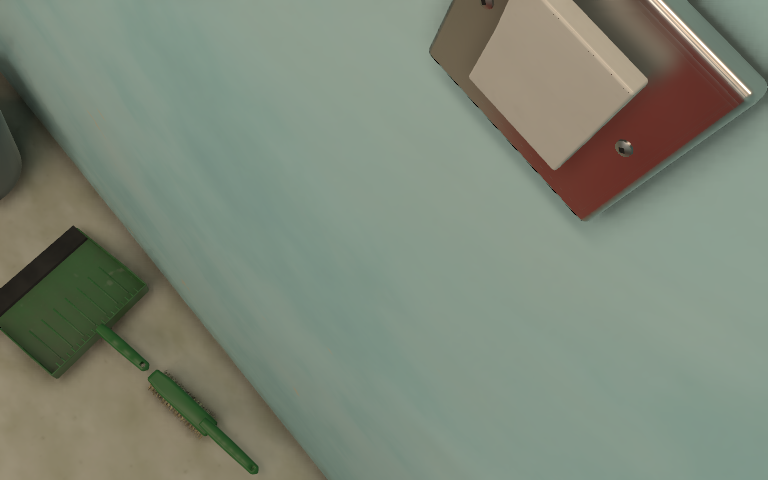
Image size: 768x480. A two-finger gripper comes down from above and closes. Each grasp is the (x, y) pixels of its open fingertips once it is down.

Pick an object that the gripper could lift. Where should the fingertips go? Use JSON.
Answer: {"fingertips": [[193, 434], [214, 412]]}

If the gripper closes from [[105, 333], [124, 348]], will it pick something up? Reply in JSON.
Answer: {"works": false, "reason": "too_narrow"}

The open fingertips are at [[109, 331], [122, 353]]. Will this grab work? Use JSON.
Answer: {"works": false, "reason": "too_narrow"}

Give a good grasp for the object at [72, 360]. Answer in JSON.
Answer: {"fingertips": [[111, 353], [118, 329]]}

